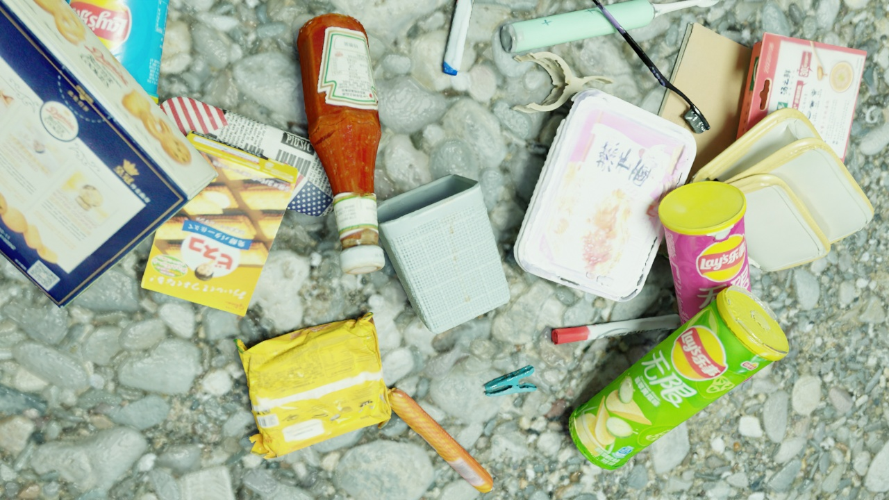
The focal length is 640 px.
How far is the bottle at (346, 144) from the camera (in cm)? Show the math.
Edge pixels: (329, 13), (362, 274)
Real size across the view ≈ 20.9 cm
Apparent size = √((362 - 329)² + (274 - 13)²) = 263 px
Depth = focal length × real size / apparent size = 640 × 20.9 / 263 = 50.9 cm
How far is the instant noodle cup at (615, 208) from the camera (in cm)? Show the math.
Edge pixels: (642, 108), (569, 287)
Real size across the view ≈ 18.3 cm
Apparent size = √((642 - 569)² + (287 - 108)²) = 193 px
Depth = focal length × real size / apparent size = 640 × 18.3 / 193 = 60.7 cm
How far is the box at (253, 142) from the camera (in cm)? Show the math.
Edge pixels: (173, 97), (330, 210)
Real size across the view ≈ 16.3 cm
Apparent size = √((330 - 173)² + (210 - 97)²) = 193 px
Depth = focal length × real size / apparent size = 640 × 16.3 / 193 = 54.1 cm
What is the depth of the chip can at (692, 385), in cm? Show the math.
Edge pixels: (574, 445), (772, 312)
Real size across the view ≈ 22.2 cm
Apparent size = √((772 - 574)² + (445 - 312)²) = 239 px
Depth = focal length × real size / apparent size = 640 × 22.2 / 239 = 59.4 cm
